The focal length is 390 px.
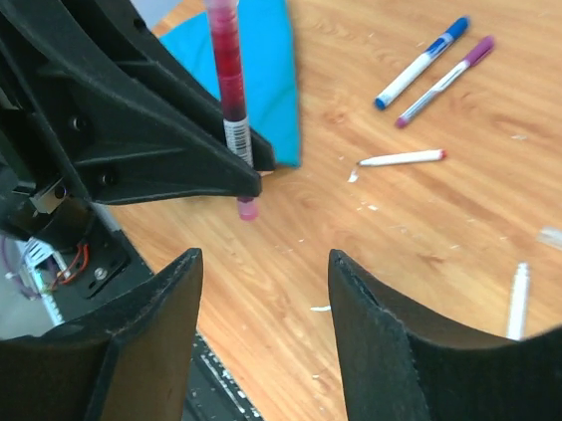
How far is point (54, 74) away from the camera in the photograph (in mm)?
138

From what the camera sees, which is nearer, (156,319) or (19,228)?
(156,319)

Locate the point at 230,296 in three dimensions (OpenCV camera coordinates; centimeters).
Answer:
(-5.2, 8.7, 39.5)

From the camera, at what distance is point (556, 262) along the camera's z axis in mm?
319

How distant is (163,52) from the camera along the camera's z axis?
16.4cm

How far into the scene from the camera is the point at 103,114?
156 millimetres

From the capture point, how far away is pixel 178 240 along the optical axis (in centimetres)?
44.6

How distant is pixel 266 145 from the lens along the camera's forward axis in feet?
0.565

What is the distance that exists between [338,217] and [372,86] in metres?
0.171

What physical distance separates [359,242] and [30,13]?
1.036ft

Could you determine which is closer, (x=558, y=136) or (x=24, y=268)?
(x=558, y=136)

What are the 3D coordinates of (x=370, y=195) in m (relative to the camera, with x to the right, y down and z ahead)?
(0.090, -0.015, 0.396)

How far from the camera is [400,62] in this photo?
0.458 m

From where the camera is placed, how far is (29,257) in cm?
50.8

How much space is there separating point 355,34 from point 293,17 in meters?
0.106

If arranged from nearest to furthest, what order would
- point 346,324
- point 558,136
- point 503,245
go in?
1. point 346,324
2. point 503,245
3. point 558,136

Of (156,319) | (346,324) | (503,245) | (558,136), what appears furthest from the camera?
(558,136)

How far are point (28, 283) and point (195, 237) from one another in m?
0.247

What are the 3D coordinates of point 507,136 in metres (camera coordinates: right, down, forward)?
(0.219, -0.071, 0.377)

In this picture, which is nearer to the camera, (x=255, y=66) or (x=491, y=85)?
(x=491, y=85)

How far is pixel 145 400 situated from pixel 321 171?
0.361 metres

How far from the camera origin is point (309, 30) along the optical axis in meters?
0.530

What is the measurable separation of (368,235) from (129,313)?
31.6 centimetres
